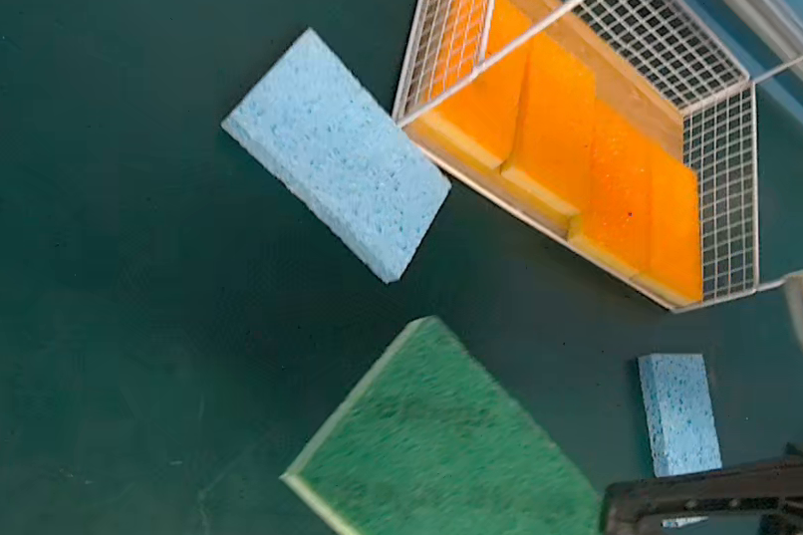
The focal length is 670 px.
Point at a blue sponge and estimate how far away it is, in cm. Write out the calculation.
Position in the image: (312, 123)
Opposite edges: (264, 76), (425, 230)
Span in pixels = √((425 − 264)² + (230 − 76)²) = 223 px
Physical span ≈ 11.4 cm
Depth = focal length × physical span ÷ span in pixels = 670 × 11.4 ÷ 223 = 34.3 cm
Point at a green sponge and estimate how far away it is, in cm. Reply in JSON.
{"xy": [431, 471], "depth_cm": 24.0}
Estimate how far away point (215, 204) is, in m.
0.318
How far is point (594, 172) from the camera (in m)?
0.468
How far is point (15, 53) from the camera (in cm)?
27.6
